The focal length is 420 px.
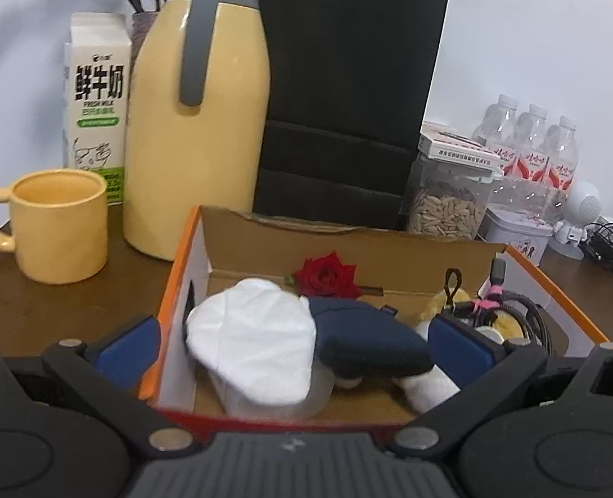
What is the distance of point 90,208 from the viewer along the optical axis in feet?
1.06

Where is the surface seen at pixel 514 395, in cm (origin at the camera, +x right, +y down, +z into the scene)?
(4.3, 3.1, 7.5)

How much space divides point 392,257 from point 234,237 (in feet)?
0.50

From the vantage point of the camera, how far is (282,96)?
484mm

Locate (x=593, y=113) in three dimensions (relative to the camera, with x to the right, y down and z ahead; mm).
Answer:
(517, -230, 597)

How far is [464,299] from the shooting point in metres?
0.32

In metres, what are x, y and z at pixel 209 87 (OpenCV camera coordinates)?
(-0.082, -0.136, 0.330)

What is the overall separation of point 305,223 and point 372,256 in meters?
0.07

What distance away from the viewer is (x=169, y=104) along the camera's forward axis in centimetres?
33.1

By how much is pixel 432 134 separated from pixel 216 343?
0.39 m

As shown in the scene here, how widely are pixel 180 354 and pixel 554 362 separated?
197mm

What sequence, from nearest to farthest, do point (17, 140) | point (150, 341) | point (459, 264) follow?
point (150, 341) < point (459, 264) < point (17, 140)

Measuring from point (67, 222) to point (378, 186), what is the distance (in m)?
0.37

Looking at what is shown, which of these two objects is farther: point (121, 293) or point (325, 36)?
point (325, 36)

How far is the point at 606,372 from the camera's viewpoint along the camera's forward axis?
78 millimetres

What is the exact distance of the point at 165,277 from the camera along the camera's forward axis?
0.38m

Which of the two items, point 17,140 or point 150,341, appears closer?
point 150,341

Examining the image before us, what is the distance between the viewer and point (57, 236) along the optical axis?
1.007 feet

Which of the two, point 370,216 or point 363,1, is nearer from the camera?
point 363,1

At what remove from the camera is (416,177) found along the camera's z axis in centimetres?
52.7

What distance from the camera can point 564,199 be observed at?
2.012 feet

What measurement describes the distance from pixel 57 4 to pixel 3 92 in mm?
184

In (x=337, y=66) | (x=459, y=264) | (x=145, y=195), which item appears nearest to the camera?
(x=145, y=195)
